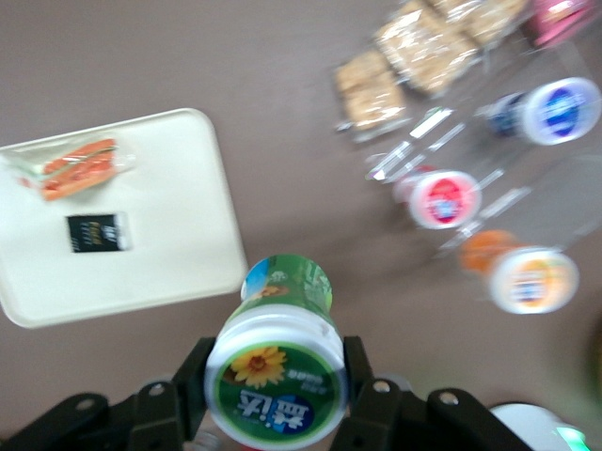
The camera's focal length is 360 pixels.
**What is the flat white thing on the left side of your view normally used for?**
It looks like a tray, which is normally used for holding or carrying items.

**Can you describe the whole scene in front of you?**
My black gripper is holding a white container with a green label and a yellow flower on its lid, above a grayish-brown surface. On the left is a white tray with a wrapped item that looks like a sandwich or snack and a small black packet. On the right, blurry containers with blue, red and orange labels sit among clear plastic dividers, with packaged tan snacks above them.

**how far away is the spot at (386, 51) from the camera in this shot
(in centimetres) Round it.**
45 cm

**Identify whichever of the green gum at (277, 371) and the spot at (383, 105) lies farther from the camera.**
the spot at (383, 105)

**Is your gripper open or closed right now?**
It is closed around a container with a green and white label, with its jaws held apart by the container's width.

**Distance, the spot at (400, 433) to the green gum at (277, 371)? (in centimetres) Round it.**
5 cm

